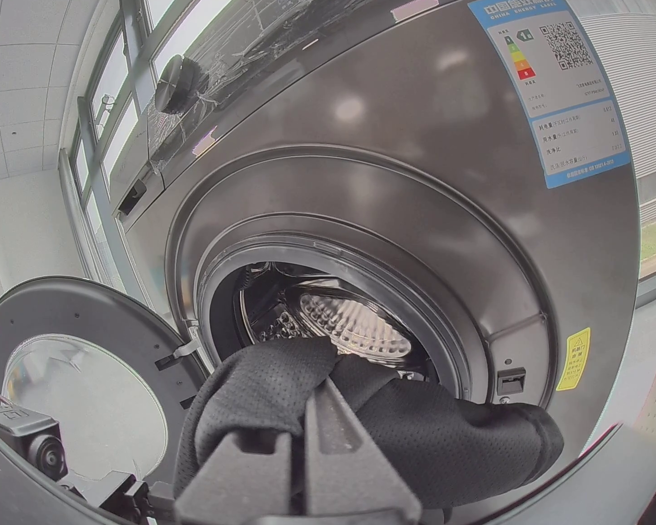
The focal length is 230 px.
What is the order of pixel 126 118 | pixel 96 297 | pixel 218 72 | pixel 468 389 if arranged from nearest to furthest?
pixel 218 72 → pixel 468 389 → pixel 96 297 → pixel 126 118

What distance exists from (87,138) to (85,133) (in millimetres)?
73

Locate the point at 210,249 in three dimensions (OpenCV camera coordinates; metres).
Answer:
(-0.127, -0.013, 0.233)

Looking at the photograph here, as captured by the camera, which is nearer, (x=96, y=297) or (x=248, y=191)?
(x=248, y=191)

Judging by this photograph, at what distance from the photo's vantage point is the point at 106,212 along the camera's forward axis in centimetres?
175.7

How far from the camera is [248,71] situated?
0.13m

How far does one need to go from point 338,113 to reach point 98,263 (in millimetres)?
3880

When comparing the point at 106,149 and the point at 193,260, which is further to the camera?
the point at 106,149

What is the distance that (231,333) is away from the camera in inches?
13.09

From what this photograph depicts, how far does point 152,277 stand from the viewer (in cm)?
31.3

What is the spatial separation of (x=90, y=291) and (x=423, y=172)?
412 millimetres

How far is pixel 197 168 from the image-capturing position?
0.19 m

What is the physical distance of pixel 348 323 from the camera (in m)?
0.56

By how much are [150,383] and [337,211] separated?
1.186 feet

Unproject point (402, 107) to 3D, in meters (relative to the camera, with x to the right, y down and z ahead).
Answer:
(0.044, -0.084, 0.112)

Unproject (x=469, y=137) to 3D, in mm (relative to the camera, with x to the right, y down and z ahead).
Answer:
(77, -63, 106)

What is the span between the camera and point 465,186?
0.12 meters

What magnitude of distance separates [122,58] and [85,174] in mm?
1882

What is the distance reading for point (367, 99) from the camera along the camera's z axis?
0.382ft

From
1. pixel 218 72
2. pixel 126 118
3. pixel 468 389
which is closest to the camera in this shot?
pixel 218 72

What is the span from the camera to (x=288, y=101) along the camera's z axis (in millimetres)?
133

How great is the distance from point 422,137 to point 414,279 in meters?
0.09

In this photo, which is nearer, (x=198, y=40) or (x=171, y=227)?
(x=198, y=40)
